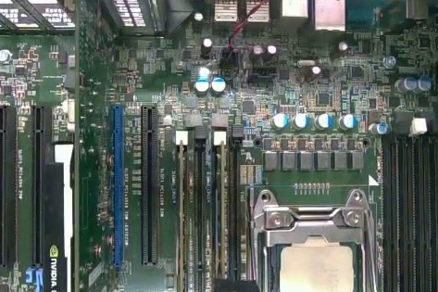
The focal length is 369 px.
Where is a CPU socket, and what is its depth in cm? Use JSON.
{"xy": [317, 275], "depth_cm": 21.1}
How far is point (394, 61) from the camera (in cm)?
22.3
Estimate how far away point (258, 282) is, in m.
0.213
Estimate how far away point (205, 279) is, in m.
0.211
